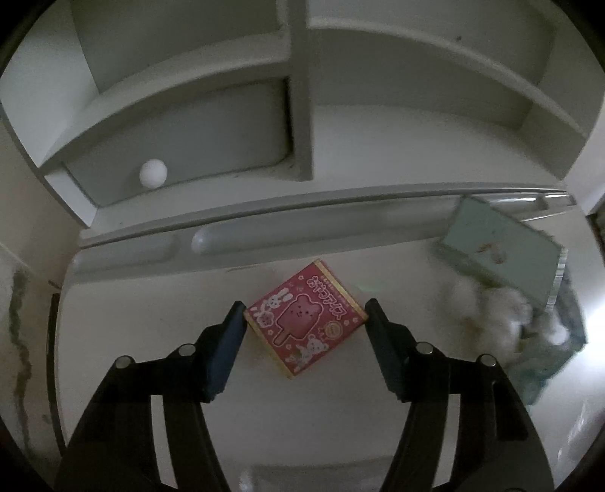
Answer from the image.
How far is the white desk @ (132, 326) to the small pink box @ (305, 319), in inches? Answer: 5.8 inches.
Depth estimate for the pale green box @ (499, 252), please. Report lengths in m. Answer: 0.117 meters.
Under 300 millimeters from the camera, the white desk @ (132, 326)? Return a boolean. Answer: True
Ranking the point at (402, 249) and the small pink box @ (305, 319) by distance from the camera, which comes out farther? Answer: The point at (402, 249).
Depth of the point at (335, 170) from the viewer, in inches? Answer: 8.2 inches.
